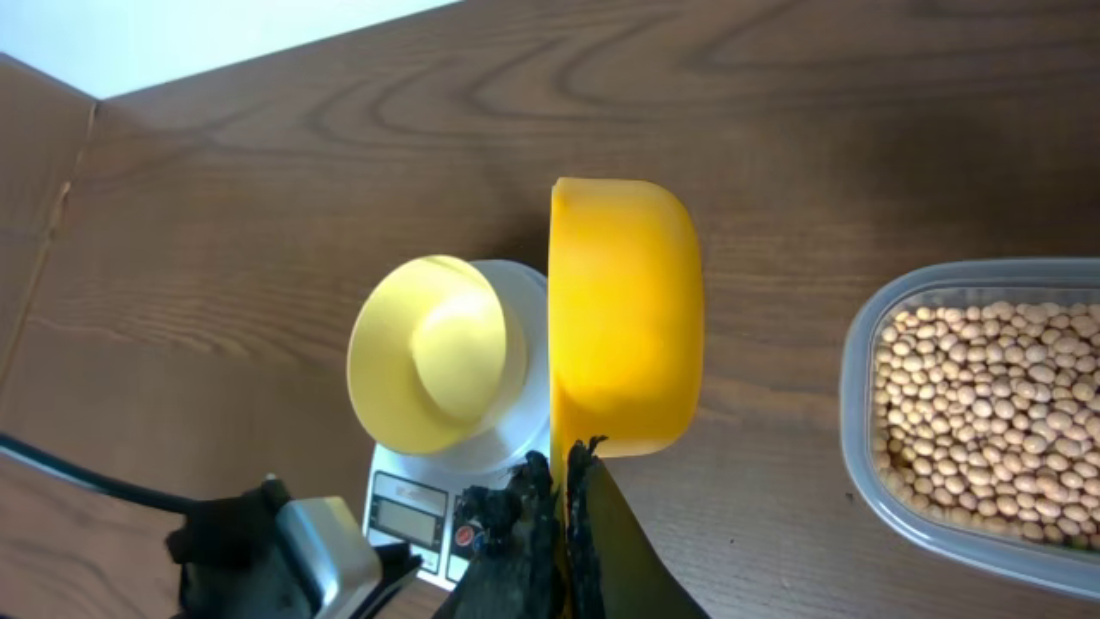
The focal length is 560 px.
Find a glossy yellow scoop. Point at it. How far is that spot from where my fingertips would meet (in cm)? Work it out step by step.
Where the fingertips would meet: pixel (543, 511), depth ~ 9.5 cm
Glossy yellow scoop: pixel (624, 293), depth ~ 10.2 cm
Forward = object depth - fingertip depth = 10.2 - 9.5 = 0.7 cm
Right of the fingertips ~ 1.5 cm
Down from the fingertips ~ -3.7 cm
Straight-line distance = sqrt(forward**2 + right**2 + down**2) = sqrt(0.7**2 + 1.5**2 + (-3.7)**2) = 4.1 cm
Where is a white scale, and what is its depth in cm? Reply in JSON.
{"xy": [418, 484], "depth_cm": 38.6}
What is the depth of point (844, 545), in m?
0.284
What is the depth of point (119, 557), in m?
0.555
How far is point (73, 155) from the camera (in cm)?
82.3
